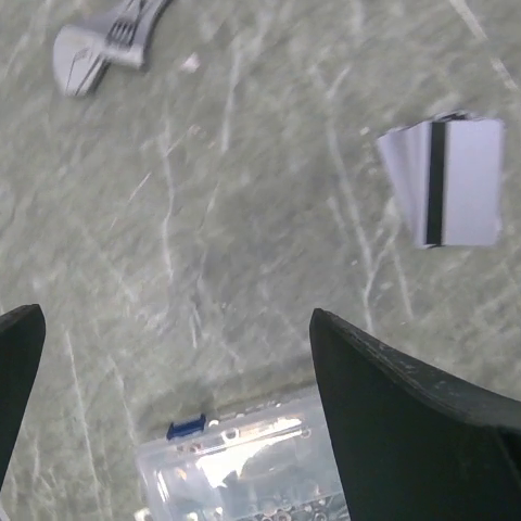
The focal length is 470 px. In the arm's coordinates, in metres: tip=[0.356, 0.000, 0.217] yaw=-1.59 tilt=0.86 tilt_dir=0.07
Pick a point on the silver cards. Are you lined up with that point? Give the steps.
Silver cards: at (452, 178)
Going straight down, the gripper lands at: (214, 277)
Error right in the image ≈ 0.165 m
Error up in the image ≈ 0.072 m
Image right, in the arm's axes = (cos(yaw), sin(yaw)) = (cos(-1.59), sin(-1.59)) = (-0.019, -1.000)
Image up, in the arm's axes = (-sin(yaw), cos(yaw)) = (1.000, -0.019)
Move = error right × image right + error up × image up = 0.165 × (-0.019, -1.000) + 0.072 × (1.000, -0.019) = (0.069, -0.166) m
New position = tip + move = (0.356, 0.000) + (0.069, -0.166) = (0.425, -0.166) m
Length of the move = √(0.069² + (-0.166)²) = 0.180 m
Lined up (within 0.02 m)? 0.180 ≥ 0.02, so no
